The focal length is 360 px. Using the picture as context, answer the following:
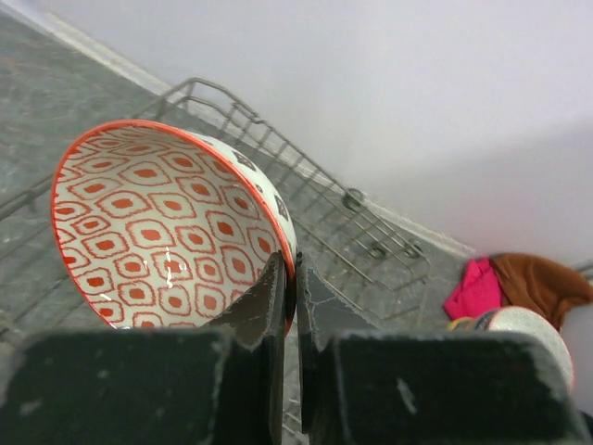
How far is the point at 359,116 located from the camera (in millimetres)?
532

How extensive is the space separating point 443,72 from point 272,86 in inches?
9.07

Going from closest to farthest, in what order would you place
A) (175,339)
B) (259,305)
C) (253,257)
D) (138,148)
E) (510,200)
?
1. (175,339)
2. (259,305)
3. (138,148)
4. (253,257)
5. (510,200)

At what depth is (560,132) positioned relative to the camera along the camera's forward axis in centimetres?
50.1

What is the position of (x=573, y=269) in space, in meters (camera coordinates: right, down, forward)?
(0.559, 0.092, 0.723)

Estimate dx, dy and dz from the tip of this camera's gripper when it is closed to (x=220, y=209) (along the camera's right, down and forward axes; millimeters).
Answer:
(-37, -24, 36)

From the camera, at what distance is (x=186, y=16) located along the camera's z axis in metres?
0.471

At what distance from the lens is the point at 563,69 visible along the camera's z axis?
1.423ft

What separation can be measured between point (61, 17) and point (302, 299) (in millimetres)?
617

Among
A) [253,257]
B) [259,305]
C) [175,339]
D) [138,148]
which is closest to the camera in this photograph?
[175,339]

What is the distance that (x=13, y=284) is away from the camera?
348 millimetres

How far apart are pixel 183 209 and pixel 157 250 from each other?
27mm

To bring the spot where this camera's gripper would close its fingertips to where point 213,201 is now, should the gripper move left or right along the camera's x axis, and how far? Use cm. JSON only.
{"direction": "left", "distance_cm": 4.0}

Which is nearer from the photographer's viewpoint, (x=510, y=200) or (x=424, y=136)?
(x=424, y=136)

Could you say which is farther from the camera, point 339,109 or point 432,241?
point 432,241

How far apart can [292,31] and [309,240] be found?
0.290 m

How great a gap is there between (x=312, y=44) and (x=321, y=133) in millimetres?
139

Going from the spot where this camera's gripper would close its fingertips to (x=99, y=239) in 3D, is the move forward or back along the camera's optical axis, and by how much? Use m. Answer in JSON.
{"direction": "forward", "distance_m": 0.027}

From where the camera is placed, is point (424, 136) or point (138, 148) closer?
point (138, 148)

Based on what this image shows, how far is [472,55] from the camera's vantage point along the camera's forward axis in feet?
1.437

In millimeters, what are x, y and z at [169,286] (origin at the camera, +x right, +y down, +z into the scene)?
(-67, 33, 190)

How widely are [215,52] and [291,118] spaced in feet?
0.462

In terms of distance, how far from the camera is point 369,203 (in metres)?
0.667

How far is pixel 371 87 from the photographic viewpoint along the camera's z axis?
49.4cm

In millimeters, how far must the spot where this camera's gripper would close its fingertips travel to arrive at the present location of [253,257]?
39

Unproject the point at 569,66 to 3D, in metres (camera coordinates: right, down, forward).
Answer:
(0.328, -0.189, 0.430)

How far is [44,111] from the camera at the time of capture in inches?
17.67
